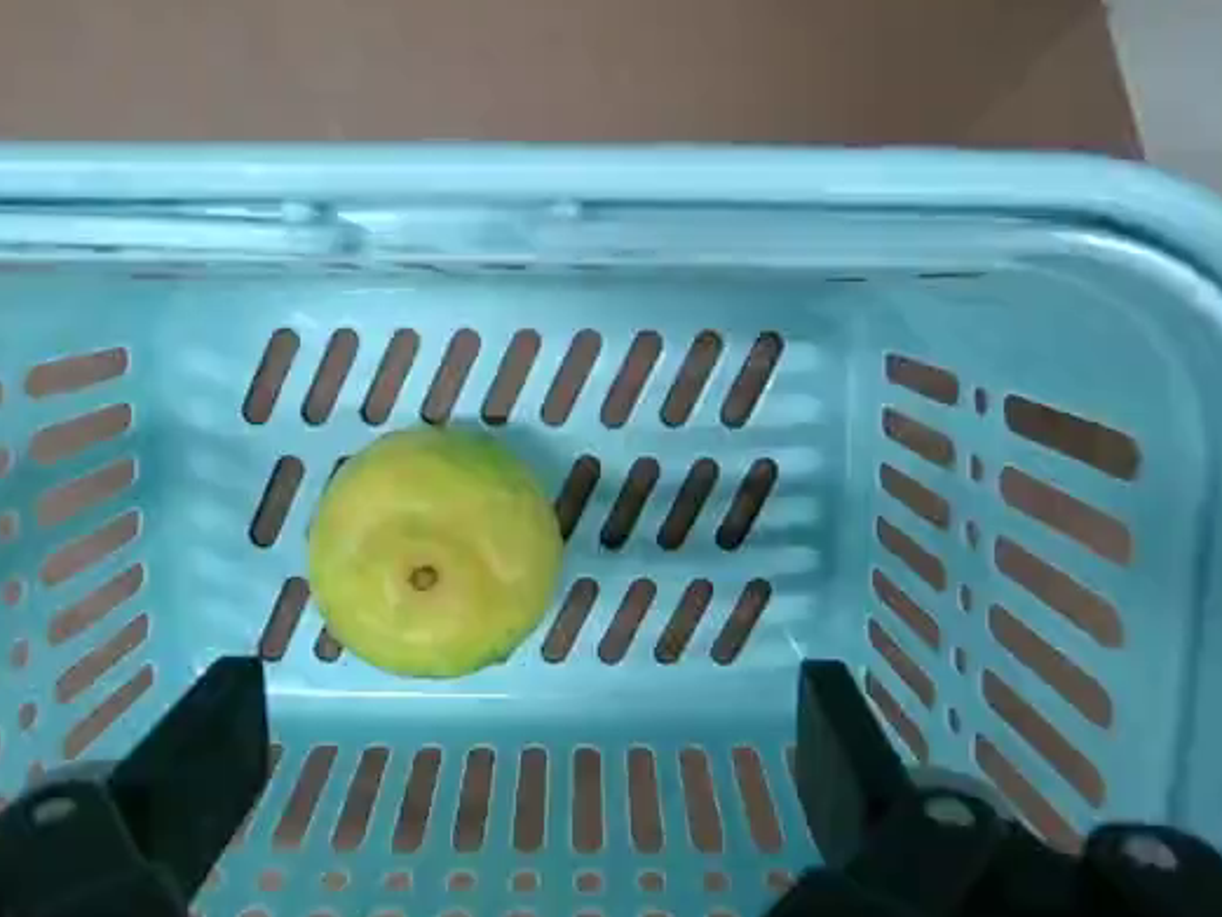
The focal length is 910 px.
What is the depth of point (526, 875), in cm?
27.4
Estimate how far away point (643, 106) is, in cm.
31.6
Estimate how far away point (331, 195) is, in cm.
14.9
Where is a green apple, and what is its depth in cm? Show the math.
Pixel: (435, 549)
Edges: (308, 552), (561, 552)
Apparent span = 561 - 308 = 253 px
True span: about 7.9 cm
Depth = focal length * true span / apparent span = 910 * 7.9 / 253 = 28.4 cm
